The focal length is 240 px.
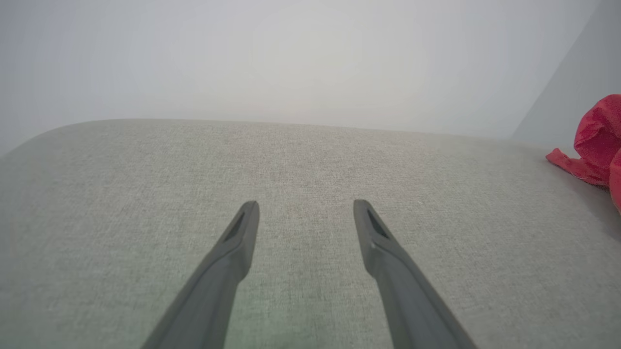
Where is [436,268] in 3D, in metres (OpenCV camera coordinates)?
(0.092, 0.061, 0.171)

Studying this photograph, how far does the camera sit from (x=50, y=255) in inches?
6.08

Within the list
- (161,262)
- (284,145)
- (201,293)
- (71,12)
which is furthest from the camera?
(71,12)

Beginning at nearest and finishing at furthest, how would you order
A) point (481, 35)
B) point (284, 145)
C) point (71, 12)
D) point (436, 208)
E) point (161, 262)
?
point (161, 262), point (436, 208), point (284, 145), point (71, 12), point (481, 35)

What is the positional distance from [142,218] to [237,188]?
0.251 feet

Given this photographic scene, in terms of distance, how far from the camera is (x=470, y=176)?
26.9 cm

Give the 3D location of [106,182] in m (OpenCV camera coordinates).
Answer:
(-0.187, -0.001, 0.212)

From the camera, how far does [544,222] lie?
8.65 inches

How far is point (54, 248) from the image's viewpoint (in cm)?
15.8

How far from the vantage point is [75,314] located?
129 mm

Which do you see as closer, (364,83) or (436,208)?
(436,208)

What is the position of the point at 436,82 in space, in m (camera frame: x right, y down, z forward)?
(0.283, -0.228, 0.526)

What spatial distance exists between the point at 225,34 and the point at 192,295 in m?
0.484

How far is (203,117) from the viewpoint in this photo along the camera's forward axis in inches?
20.27

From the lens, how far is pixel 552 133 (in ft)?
2.350

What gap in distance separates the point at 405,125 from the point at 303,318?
554 millimetres

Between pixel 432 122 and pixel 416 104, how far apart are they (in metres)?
0.074

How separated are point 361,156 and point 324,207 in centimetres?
10.3

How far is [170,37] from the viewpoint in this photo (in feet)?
1.364

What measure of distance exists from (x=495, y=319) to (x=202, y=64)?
0.546 metres

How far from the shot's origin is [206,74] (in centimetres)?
46.2

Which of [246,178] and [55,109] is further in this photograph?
[55,109]

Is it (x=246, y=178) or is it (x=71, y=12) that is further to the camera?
(x=71, y=12)
